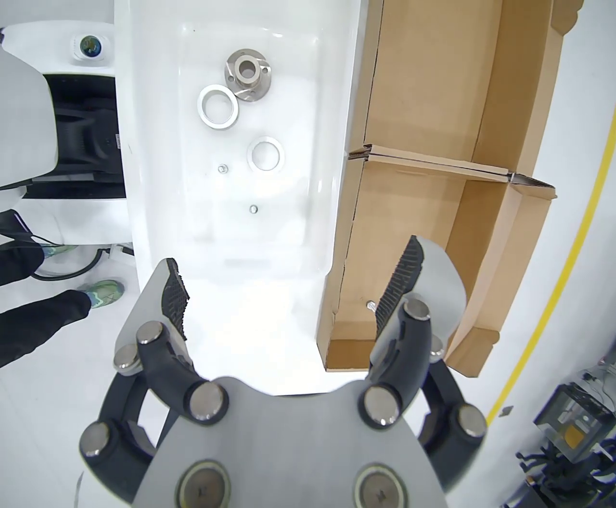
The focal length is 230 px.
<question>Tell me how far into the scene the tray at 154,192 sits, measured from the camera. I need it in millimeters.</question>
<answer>306 millimeters.</answer>
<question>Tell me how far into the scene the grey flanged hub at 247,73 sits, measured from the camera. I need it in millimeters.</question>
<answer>267 millimeters.</answer>
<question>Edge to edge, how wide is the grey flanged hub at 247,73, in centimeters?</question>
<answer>5.4 centimeters.</answer>
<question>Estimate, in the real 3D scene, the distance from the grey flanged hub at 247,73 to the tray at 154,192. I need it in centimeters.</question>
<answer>19.0 centimeters.</answer>
